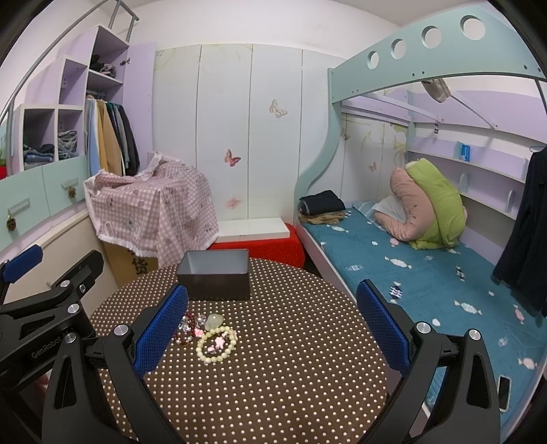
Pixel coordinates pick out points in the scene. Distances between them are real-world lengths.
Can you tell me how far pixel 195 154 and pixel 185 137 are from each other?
0.156 m

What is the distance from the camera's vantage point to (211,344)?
303 millimetres

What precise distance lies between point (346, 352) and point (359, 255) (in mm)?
922

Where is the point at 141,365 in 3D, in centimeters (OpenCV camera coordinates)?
(-4.7, 5.0, 5.4)

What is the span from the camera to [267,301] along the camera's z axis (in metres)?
0.407

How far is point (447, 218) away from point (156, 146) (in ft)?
7.060

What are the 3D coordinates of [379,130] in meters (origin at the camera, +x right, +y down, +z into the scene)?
(1.001, -0.879, 1.598)

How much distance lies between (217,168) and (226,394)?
1.537 metres

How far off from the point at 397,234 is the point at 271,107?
130.7cm

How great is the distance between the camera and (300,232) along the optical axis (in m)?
1.638

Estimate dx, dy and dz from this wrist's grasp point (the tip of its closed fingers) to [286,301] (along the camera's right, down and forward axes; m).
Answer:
(0.033, 0.113, 0.278)

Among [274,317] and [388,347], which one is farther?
[274,317]

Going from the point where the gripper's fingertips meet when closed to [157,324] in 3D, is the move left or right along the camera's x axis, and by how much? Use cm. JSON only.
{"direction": "left", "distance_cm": 4.9}

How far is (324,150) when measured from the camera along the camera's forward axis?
1.601m

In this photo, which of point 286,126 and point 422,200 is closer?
point 422,200

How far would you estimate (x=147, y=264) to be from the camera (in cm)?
96.2

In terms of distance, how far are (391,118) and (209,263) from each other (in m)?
1.996

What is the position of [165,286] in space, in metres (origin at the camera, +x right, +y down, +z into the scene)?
(-0.240, 0.138, 0.436)

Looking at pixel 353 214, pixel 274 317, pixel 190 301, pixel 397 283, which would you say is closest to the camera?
pixel 274 317

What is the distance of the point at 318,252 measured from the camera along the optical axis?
1.262 m

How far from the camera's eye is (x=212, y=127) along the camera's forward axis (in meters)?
1.426

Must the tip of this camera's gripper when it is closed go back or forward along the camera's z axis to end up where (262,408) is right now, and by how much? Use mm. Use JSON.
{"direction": "forward", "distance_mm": 70}

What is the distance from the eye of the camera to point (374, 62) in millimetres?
847

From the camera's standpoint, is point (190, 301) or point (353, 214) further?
point (353, 214)

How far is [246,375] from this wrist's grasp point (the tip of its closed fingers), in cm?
21.9

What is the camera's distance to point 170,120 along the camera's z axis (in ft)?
4.395

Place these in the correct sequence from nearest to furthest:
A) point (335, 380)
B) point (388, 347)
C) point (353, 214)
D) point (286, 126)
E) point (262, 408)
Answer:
point (388, 347)
point (262, 408)
point (335, 380)
point (286, 126)
point (353, 214)
